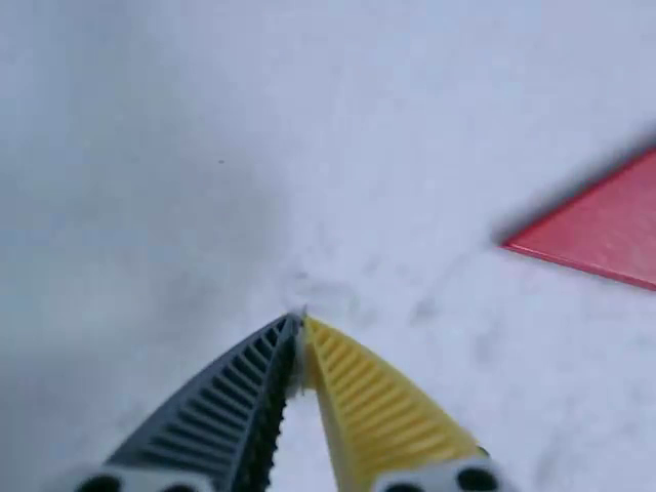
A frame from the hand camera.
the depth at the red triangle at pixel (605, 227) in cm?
~16.6cm
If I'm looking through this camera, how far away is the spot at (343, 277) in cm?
~15.8cm
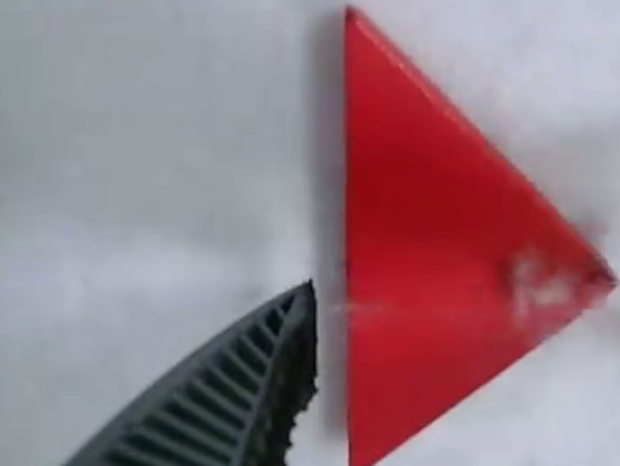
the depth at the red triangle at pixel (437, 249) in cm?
~11.6cm
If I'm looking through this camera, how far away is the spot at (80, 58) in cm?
~11.7cm
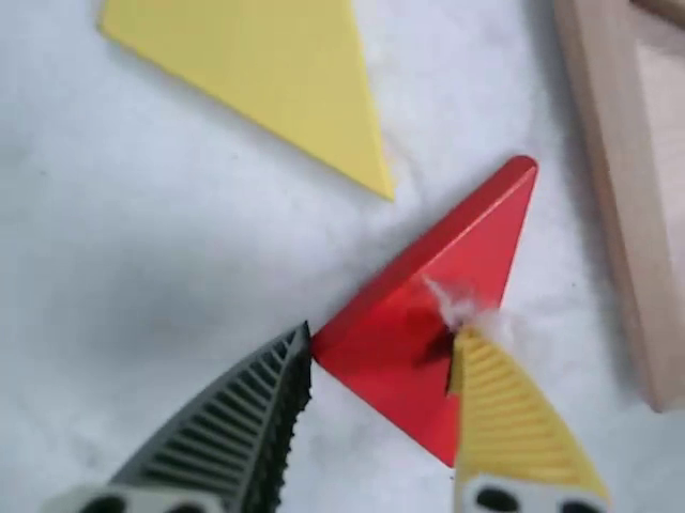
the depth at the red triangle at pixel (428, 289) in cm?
~11.1cm
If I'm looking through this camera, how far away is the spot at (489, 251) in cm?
~10.9cm
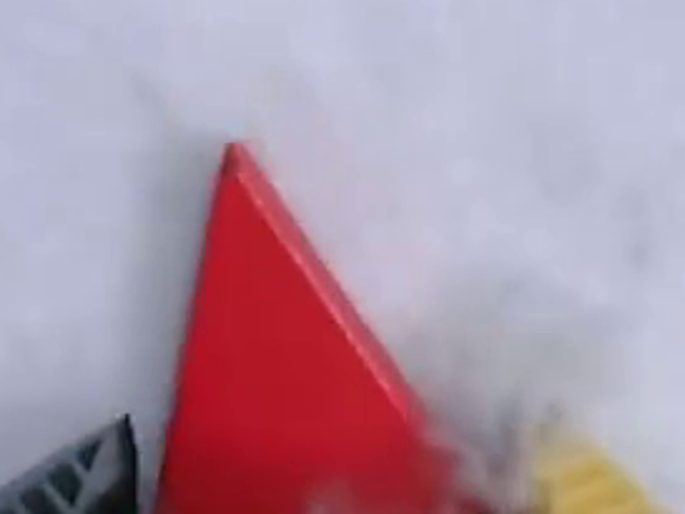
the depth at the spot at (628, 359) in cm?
~12.0cm
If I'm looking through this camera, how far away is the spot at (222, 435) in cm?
~11.4cm
